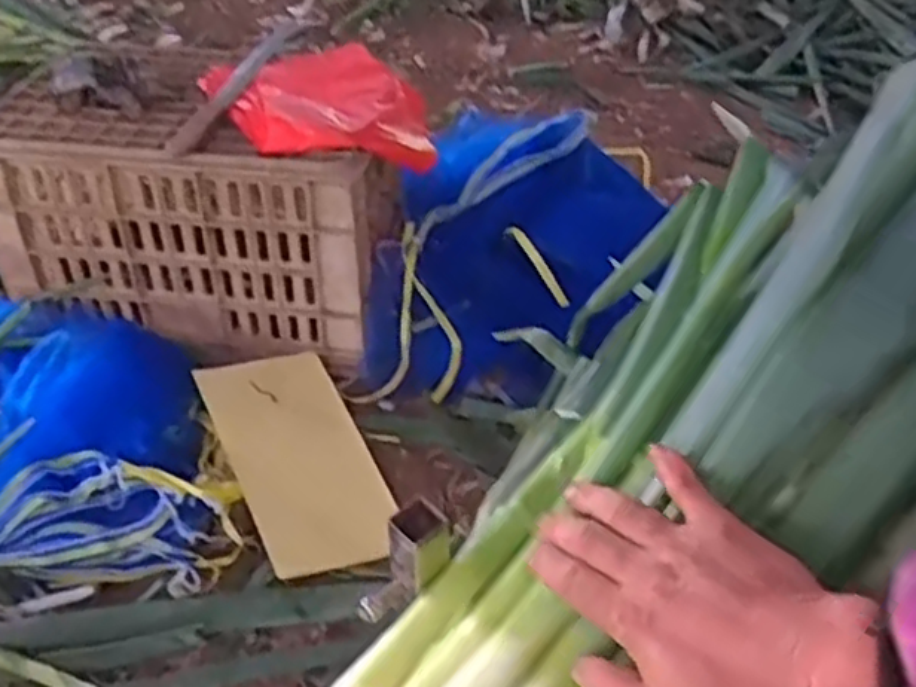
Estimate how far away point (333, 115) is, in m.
1.10
